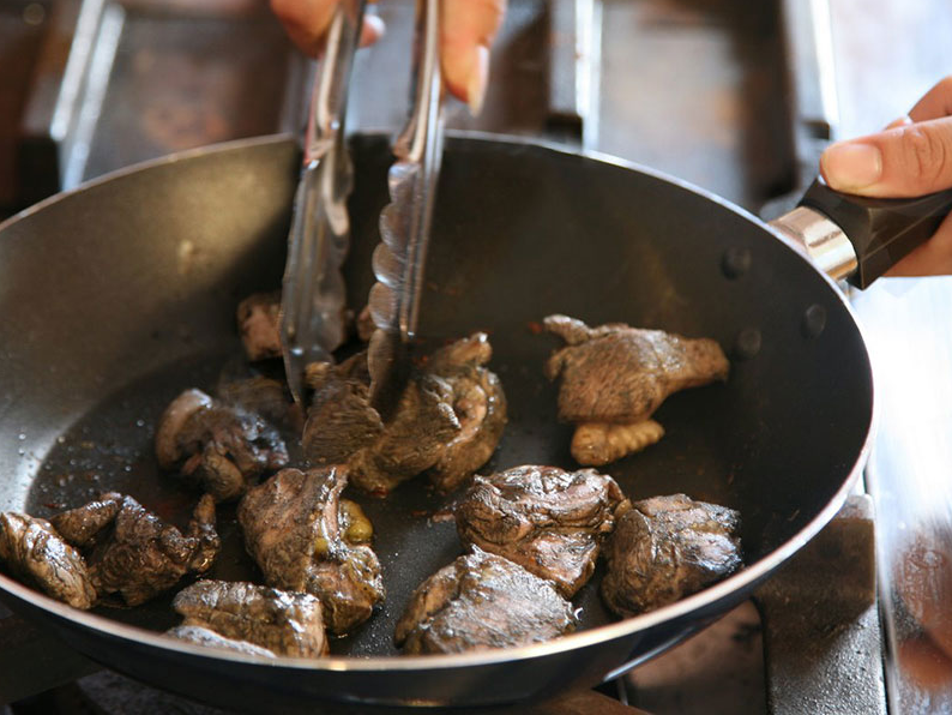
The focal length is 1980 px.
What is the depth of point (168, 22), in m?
0.795
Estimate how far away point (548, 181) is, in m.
0.681
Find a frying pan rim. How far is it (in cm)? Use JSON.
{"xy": [378, 664], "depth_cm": 46.6}
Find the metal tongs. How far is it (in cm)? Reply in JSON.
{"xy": [333, 188], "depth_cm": 62.9}
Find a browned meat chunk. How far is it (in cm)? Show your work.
Pixel: (415, 425)
Edges: (303, 436), (506, 404)
Span in pixels = √((506 - 303)² + (436 - 404)²) = 206 px
Actual span ≈ 6.2 cm
Depth = focal length · actual span / span in pixels = 1980 · 6.2 / 206 = 59.6 cm
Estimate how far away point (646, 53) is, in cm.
79.3
